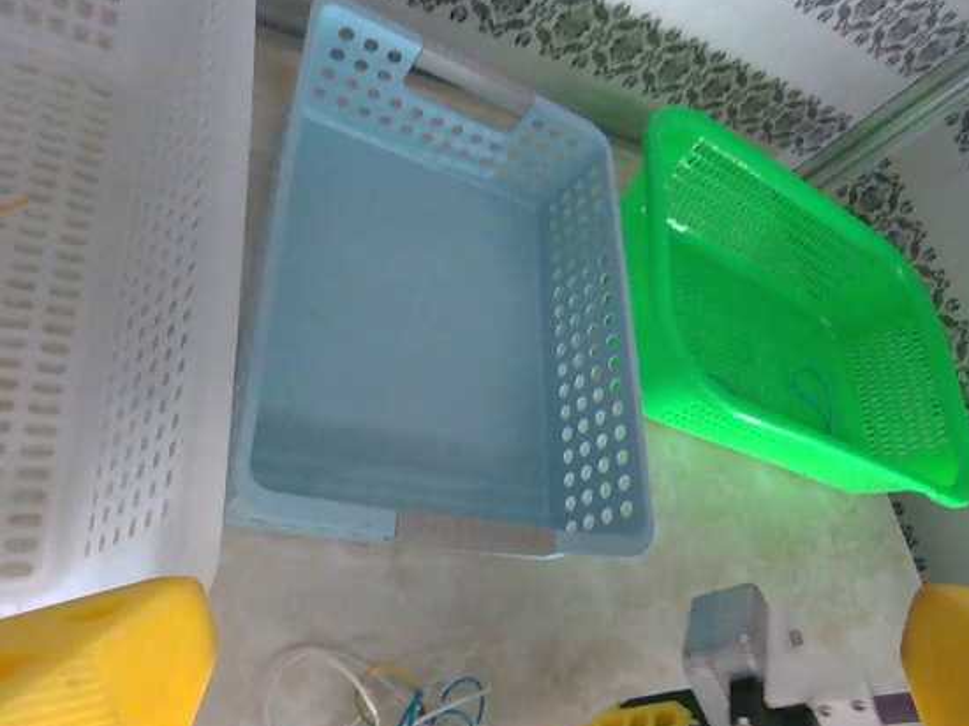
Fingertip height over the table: 26.6 centimeters
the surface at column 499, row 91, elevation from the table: 7.3 centimeters
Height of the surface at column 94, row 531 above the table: 2.8 centimeters
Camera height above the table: 34.7 centimeters
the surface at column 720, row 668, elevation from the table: 19.2 centimeters
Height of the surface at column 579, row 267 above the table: 4.2 centimeters
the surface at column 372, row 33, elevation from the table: 6.8 centimeters
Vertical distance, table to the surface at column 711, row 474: 0.0 centimeters
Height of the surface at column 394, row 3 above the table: 1.9 centimeters
